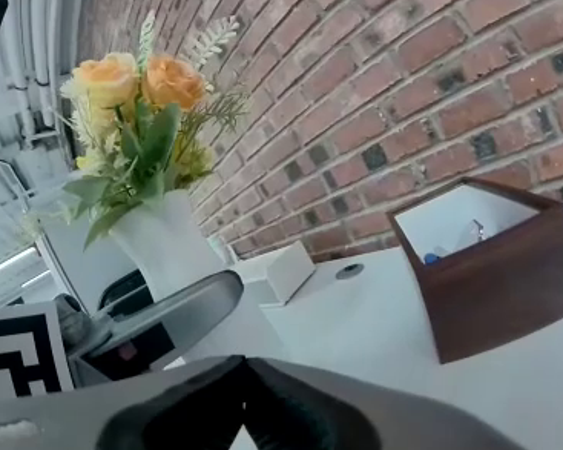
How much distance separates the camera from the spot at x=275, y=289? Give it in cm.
45.2 cm

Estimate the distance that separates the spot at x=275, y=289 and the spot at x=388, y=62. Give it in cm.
46.0 cm

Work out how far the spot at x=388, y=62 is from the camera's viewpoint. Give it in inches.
13.7 in

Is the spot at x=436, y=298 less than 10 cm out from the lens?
no

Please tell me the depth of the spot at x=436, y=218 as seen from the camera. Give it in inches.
12.4 in

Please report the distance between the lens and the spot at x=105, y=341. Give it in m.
0.109 m

